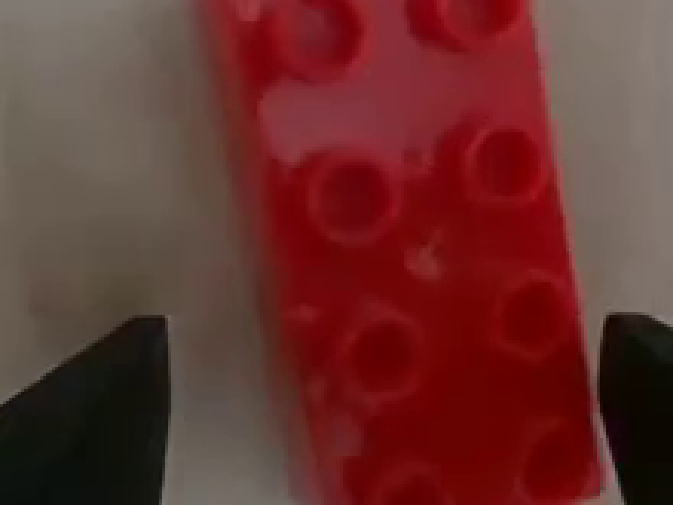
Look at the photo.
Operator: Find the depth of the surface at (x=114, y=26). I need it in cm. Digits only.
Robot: 10.1
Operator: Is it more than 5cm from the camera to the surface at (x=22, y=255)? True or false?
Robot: true
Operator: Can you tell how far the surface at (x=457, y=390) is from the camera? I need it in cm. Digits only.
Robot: 9.7
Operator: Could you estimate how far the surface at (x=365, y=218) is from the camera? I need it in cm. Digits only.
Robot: 9.3
